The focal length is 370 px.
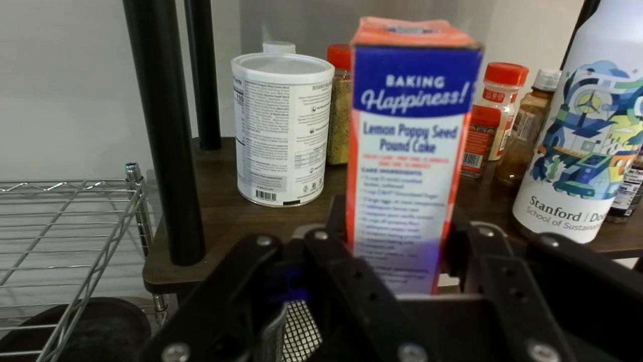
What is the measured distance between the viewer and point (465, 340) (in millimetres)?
83

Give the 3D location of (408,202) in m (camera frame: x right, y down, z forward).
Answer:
(0.029, 0.007, 0.125)

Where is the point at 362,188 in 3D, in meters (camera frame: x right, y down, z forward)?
(0.013, 0.002, 0.126)

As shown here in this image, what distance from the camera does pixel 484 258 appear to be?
0.11 metres

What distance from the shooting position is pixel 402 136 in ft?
0.37

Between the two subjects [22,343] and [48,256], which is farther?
[48,256]

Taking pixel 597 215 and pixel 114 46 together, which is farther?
pixel 114 46

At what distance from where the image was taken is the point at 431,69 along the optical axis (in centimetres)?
10.1

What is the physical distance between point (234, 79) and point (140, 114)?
0.34 metres

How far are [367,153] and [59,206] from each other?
28.56 inches

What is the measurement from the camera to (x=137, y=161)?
655mm

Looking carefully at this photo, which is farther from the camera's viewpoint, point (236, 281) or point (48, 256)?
point (48, 256)

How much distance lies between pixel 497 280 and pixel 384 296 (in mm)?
31

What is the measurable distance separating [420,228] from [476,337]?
0.161ft

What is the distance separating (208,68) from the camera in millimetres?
458

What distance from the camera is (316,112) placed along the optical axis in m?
0.36

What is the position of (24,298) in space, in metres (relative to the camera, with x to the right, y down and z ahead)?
(-0.612, 0.239, 0.756)

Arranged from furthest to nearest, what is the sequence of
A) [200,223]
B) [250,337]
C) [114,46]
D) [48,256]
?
[48,256] → [114,46] → [200,223] → [250,337]

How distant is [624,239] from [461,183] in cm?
17.6

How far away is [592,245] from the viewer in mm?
382

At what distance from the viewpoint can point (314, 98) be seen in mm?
351

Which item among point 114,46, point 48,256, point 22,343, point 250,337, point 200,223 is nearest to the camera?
point 250,337

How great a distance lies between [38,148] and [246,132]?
1.560 ft
